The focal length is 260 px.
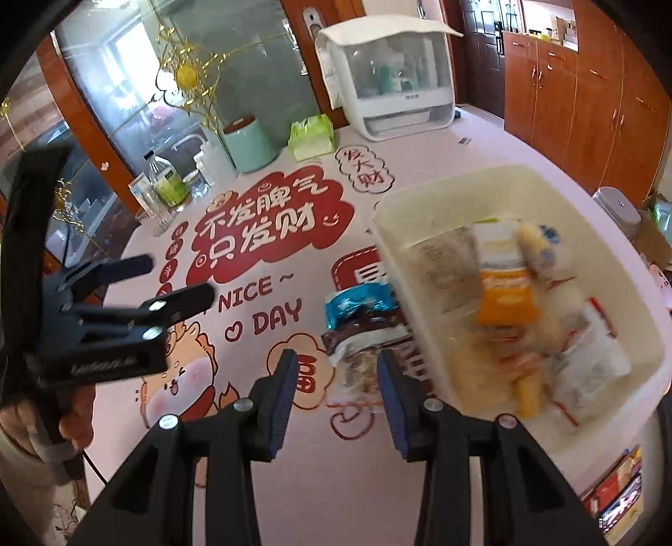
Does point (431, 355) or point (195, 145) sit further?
point (195, 145)

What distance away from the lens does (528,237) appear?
0.21 m

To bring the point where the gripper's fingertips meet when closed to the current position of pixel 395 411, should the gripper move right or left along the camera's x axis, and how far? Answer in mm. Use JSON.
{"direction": "right", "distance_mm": 21}

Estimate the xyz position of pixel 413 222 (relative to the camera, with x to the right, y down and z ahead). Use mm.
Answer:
(93, -81, 294)

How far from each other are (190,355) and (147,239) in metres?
0.48

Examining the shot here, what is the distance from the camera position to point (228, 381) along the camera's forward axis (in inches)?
11.11

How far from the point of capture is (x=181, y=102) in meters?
0.45

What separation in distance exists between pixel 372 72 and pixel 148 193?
0.64 metres

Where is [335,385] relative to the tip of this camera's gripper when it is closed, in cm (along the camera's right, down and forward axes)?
(-0.2, 6.2, 12.3)

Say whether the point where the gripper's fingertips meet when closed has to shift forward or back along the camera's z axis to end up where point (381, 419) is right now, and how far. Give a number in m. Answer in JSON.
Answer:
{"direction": "forward", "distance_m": 0.092}

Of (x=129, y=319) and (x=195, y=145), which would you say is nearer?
(x=129, y=319)

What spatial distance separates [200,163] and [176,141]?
0.13 meters

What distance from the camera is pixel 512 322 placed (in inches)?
6.52

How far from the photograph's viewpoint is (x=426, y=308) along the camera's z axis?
0.797ft

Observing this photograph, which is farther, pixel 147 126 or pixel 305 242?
pixel 147 126

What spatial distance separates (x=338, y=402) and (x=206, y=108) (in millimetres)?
734

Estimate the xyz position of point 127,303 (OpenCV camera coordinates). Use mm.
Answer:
(-478, 33, 441)

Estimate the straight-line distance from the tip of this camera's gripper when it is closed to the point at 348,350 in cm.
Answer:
11.8

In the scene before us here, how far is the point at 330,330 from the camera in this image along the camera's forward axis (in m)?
0.28

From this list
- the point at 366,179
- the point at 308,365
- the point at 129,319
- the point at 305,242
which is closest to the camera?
the point at 129,319

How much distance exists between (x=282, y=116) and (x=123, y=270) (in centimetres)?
63.3

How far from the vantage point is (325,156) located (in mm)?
524

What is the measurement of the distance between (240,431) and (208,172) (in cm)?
67.2

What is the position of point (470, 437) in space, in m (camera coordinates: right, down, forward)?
(0.044, 0.048, 0.066)

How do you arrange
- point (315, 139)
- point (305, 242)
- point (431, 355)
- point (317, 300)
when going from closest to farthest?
point (431, 355) < point (317, 300) < point (305, 242) < point (315, 139)

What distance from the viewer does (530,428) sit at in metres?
0.17

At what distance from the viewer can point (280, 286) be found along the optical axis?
1.126 ft
